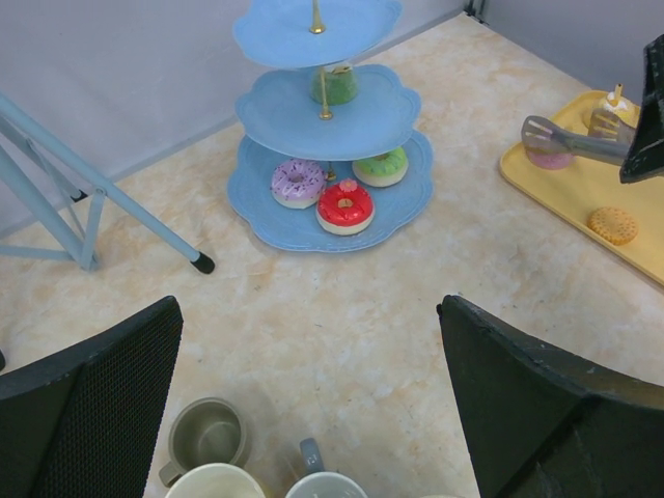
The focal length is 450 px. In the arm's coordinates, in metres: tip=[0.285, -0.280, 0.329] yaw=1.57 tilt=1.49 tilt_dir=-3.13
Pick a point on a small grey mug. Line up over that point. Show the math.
Small grey mug: pixel (210, 440)
Going straight down, the gripper lands at: (342, 472)
Gap right in the picture: about -0.121 m
Gap up in the picture: about 0.027 m
Picture right, in the arm's axes = (cos(yaw), sin(yaw)) = (cos(1.57), sin(1.57)) = (0.001, 1.000)
Picture up, in the arm's axes = (-sin(yaw), cos(yaw)) = (-1.000, 0.001)
Move = gap right * picture right + gap up * picture up = -0.121 * (0.001, 1.000) + 0.027 * (-1.000, 0.001) = (-0.027, -0.121) m
Goal = tip + move = (0.285, -0.280) + (-0.027, -0.121) = (0.258, -0.401) m
Length of the move = sqrt((-0.027)^2 + (-0.121)^2) = 0.124 m
Lined up already (within 0.02 m)? 0.124 >= 0.02, so no
